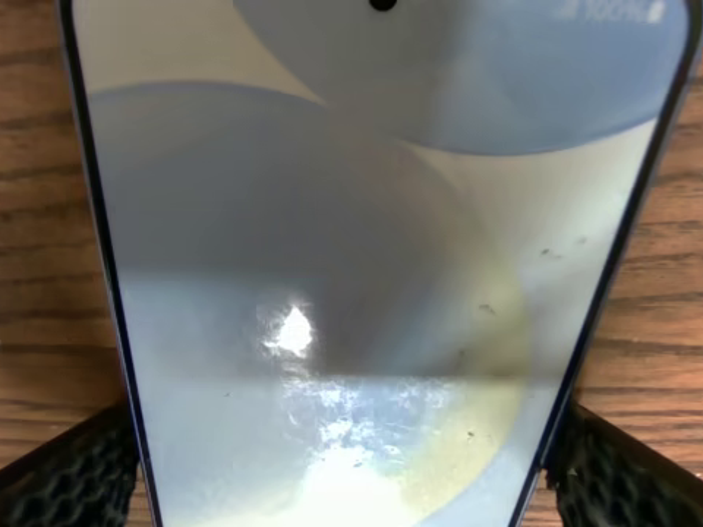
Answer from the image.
So how far away from us is the spot at pixel (x=10, y=442) in this picture? Measure in centimeters. Format: JSON Answer: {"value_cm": 9.5}
So how far away from us is the spot at pixel (x=161, y=293) in this picture? Measure in centimeters. Format: JSON Answer: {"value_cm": 7.5}
So how far away from us is the spot at pixel (x=32, y=131) in this picture? Measure in centimeters. Format: JSON Answer: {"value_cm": 6.6}
So how far away from us is the spot at pixel (x=466, y=382) in this picture? Measure in centimeters. Format: JSON Answer: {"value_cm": 8.4}
So how far away from us is the spot at pixel (x=536, y=406) in this picture? Measure in centimeters. Format: JSON Answer: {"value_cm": 8.9}
So how far away from us is the spot at pixel (x=22, y=330) in this picture? Measure in centimeters. Format: JSON Answer: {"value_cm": 8.2}
Give me the depth of the spot at pixel (x=634, y=451). Measure in centimeters. Format: JSON Answer: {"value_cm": 7.8}
